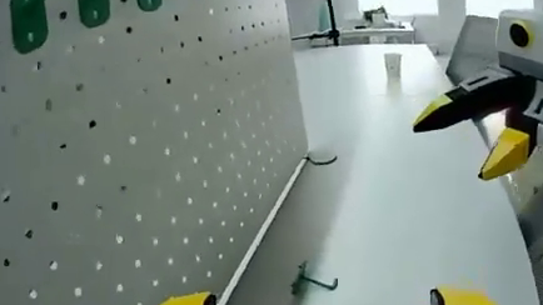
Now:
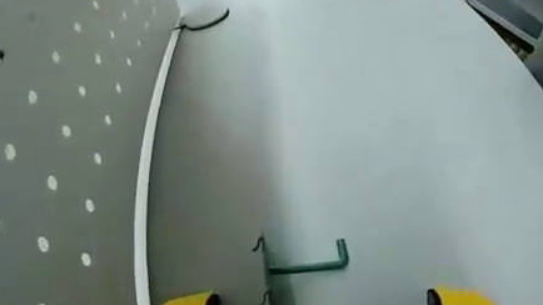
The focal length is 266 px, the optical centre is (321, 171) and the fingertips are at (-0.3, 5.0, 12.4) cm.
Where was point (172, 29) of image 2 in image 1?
[301, 157]
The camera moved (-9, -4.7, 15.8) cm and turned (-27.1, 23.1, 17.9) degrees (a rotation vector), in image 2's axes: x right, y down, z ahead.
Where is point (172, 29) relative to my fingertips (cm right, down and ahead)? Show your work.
Match in image 1: (301, 157)
Lens distortion: too large to triangulate
Depth ≈ 21.0 cm
Right of the camera ≈ -15.2 cm
Down from the camera ≈ -14.5 cm
From the fingertips = (right, down, depth) - fingertips = (-15.2, -14.5, 21.0) - (-0.3, 5.0, 12.4) = (-14.9, -19.5, 8.6) cm
Between the fingers? no
